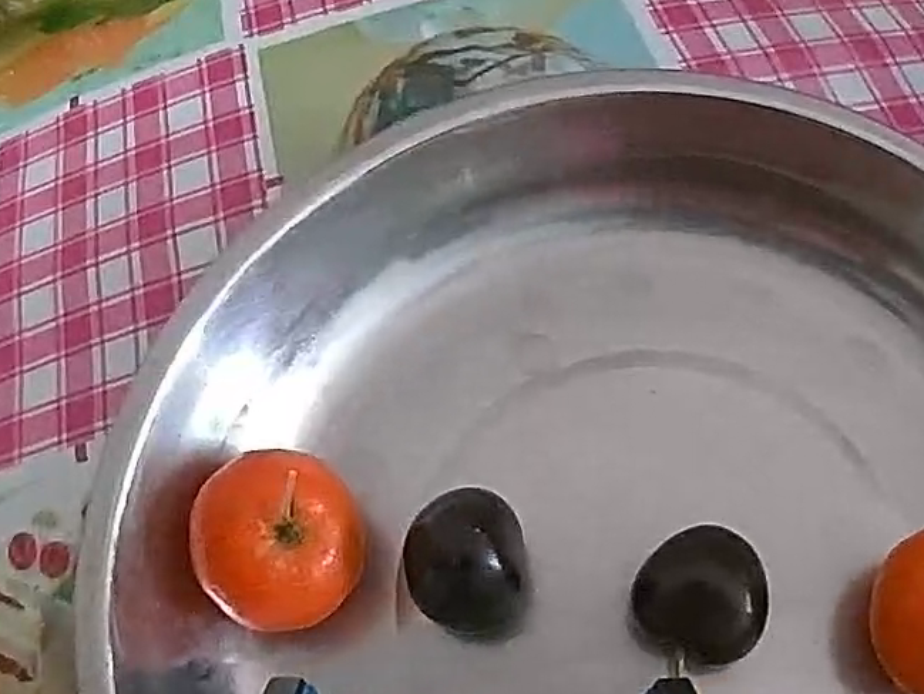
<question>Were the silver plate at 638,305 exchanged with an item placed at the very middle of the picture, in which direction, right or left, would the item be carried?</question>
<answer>right</answer>
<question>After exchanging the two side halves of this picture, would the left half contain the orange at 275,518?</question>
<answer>no</answer>
